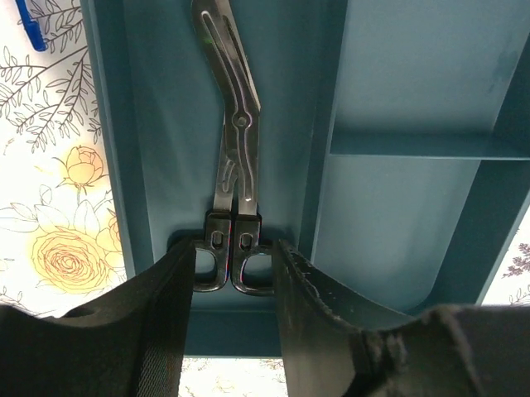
[request] how far the tray located at 421,93 from gripper fingers
Measure in inches.
[reply] The gap is 3.8 inches.
[request] Quick sanity check: is the floral cloth located at 1,233 closer than 2.5 inches to the end effector tips?
[reply] No.
